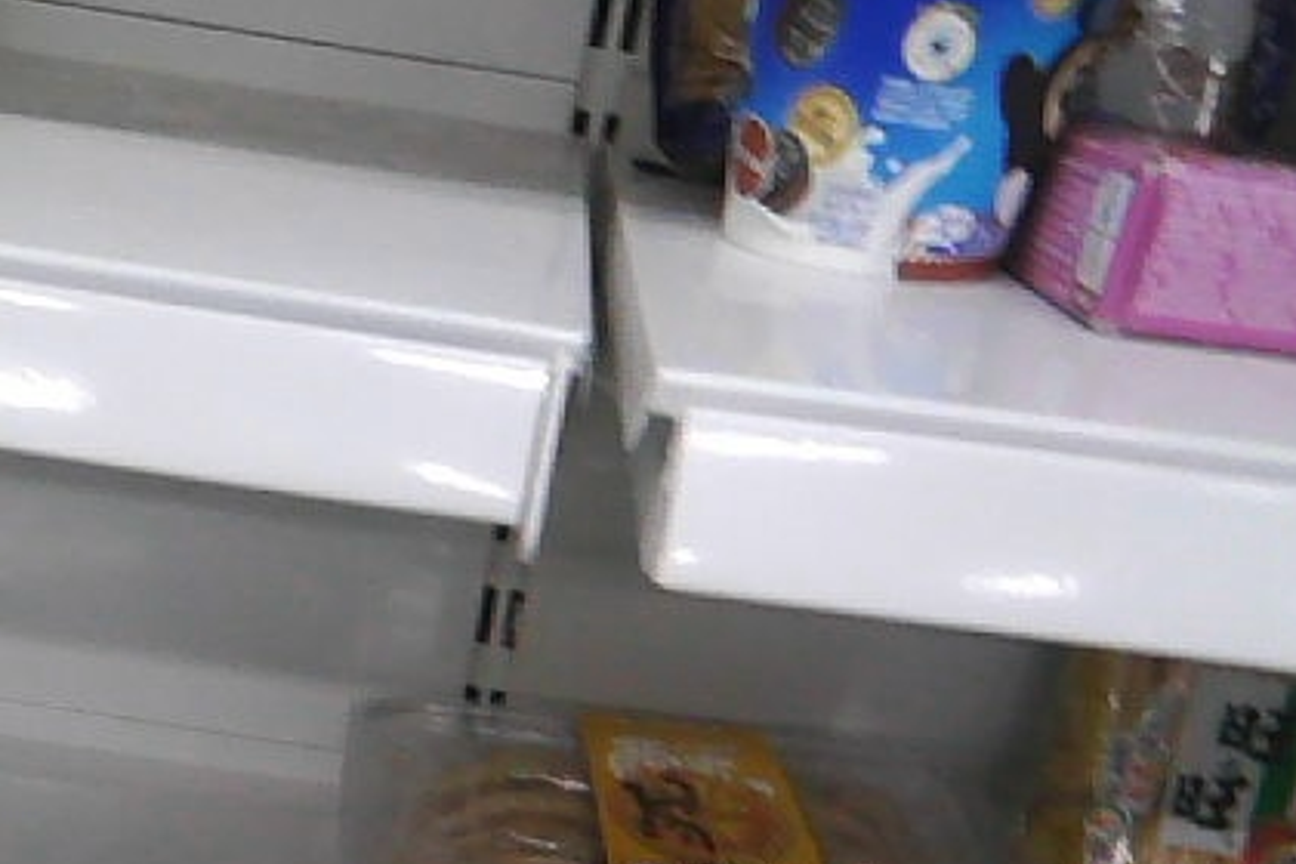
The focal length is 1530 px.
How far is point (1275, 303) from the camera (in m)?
0.310
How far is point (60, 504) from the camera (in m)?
0.663
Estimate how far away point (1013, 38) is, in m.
0.326
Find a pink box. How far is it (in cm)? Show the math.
Location: (1164, 236)
Opposite edges: (1216, 342), (1242, 159)
Apparent size = sqrt((1242 - 1216)^2 + (342 - 159)^2) = 185 px
Actual size: about 3.5 cm
Depth = focal length * actual size / apparent size = 1530 * 3.5 / 185 = 28.9 cm
